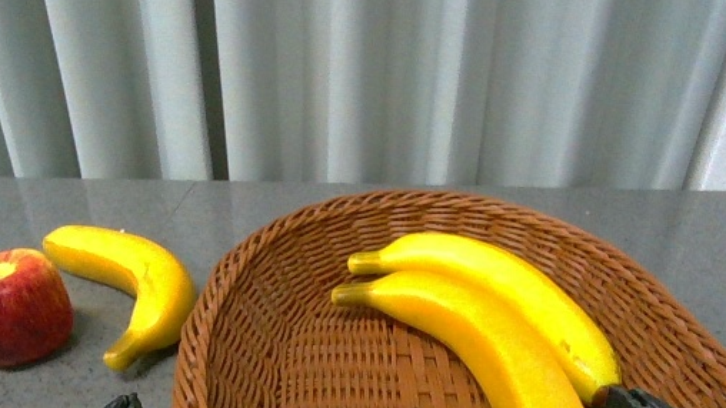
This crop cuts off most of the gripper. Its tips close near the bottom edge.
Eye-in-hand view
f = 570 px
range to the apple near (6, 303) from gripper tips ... 30 cm
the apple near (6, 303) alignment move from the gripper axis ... 19 cm left, 11 cm down
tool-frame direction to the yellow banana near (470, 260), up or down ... down
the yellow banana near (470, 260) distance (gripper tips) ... 30 cm
